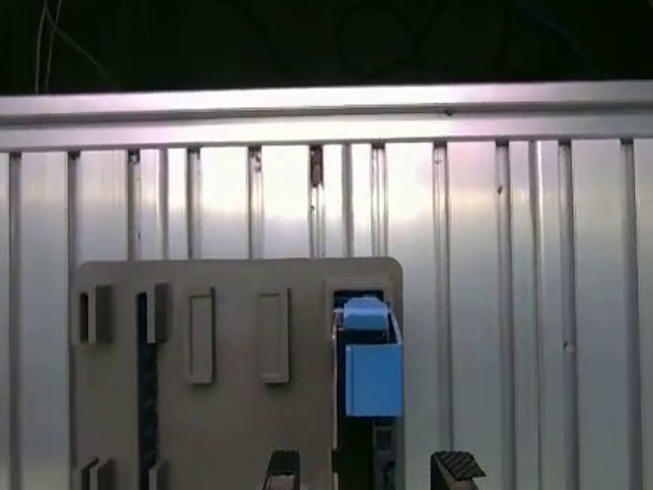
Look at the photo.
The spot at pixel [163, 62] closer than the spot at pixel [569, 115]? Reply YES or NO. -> NO
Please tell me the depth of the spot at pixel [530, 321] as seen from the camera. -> Around 37.0cm.
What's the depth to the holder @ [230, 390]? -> Roughly 36.4cm from the viewpoint.
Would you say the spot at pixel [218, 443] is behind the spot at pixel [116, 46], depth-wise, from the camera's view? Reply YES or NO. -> NO
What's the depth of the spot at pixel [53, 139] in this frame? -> Its depth is about 38.4cm.
